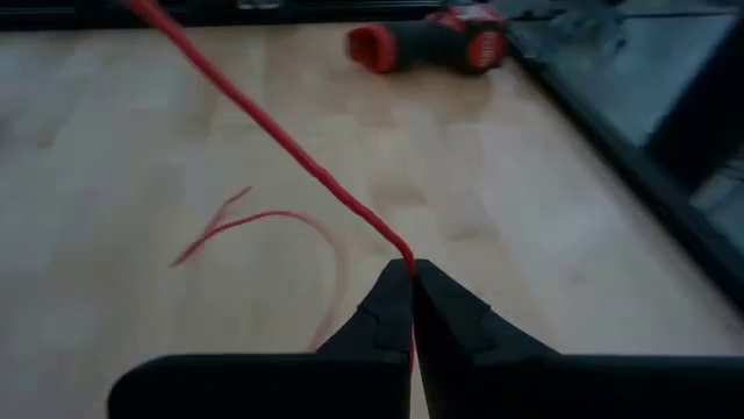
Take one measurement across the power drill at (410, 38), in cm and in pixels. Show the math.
True size ≈ 17.0 cm
Edge pixels: (347, 38), (505, 38)
Apparent size = 505 - 347 = 158 px
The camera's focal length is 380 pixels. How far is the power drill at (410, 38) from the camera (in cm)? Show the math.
Depth = focal length × true size / apparent size = 380 × 17.0 / 158 = 40.9 cm
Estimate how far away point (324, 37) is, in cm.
47.9
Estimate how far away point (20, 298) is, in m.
0.222
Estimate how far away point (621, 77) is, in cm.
216.4
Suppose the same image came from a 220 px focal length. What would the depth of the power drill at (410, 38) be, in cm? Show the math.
Depth = focal length × true size / apparent size = 220 × 17.0 / 158 = 23.7 cm
